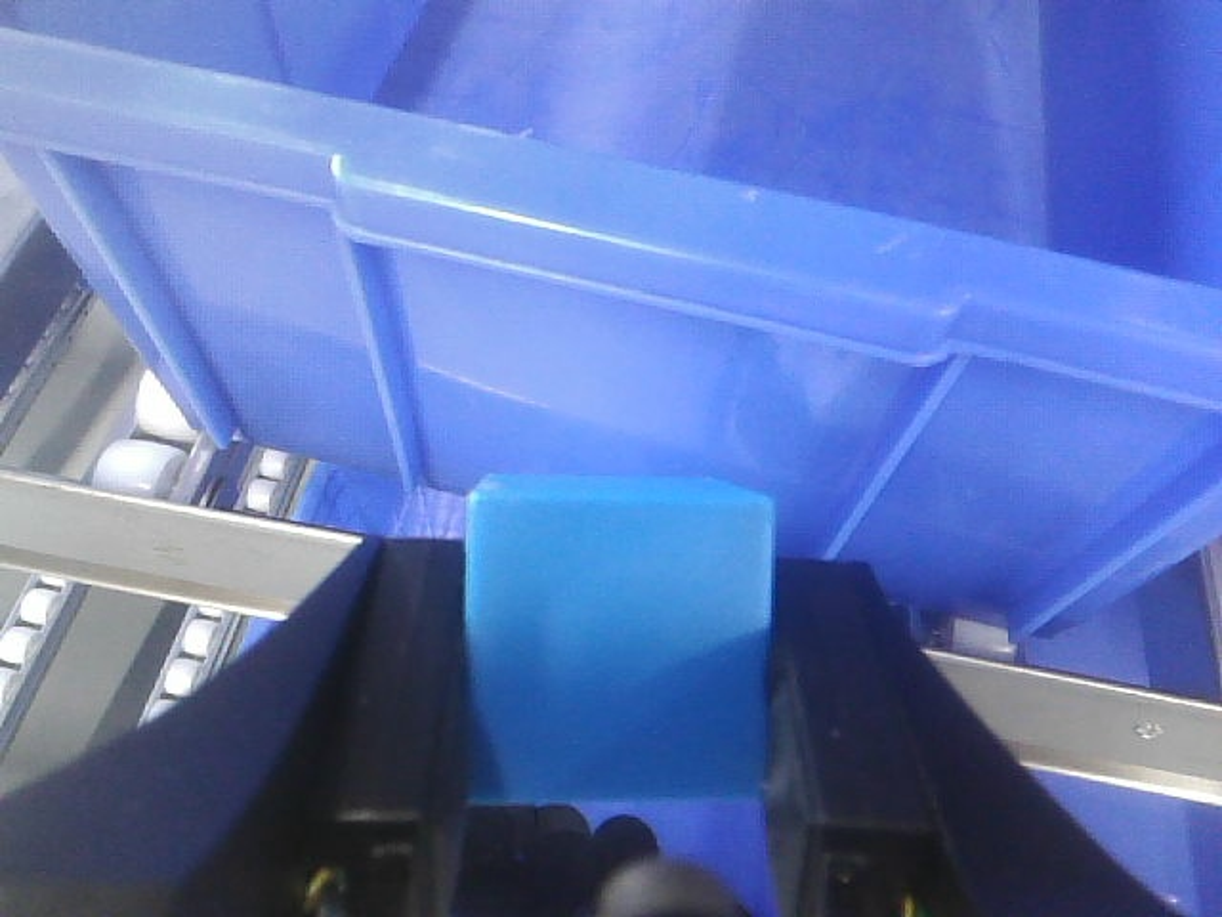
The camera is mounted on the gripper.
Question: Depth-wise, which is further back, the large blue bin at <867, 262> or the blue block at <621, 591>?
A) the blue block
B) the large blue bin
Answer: B

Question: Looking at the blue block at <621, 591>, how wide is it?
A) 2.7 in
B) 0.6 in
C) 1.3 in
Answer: C

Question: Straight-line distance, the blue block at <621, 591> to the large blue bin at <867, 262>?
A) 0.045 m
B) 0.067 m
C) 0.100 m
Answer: C

